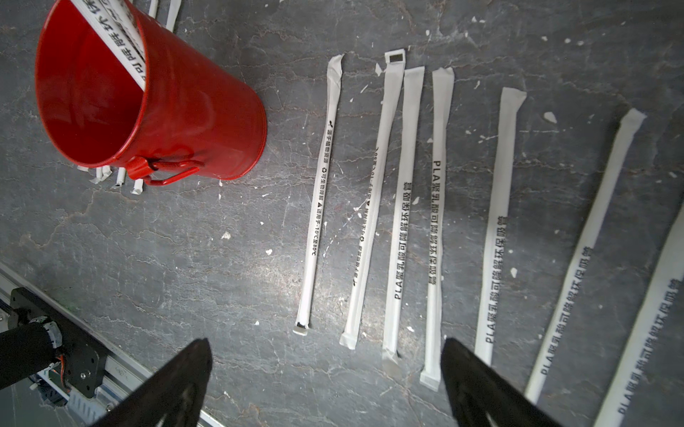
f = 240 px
Between pixel (392, 361) and pixel (510, 212), the greater distance from the camera belongs to pixel (392, 361).
Looking through the camera, pixel (583, 208) is about 164 millimeters away.
As far as I can tell, pixel (552, 40) is 164 millimeters from the camera.
From the viewpoint of this photo, pixel (397, 325) is 201 millimeters away.
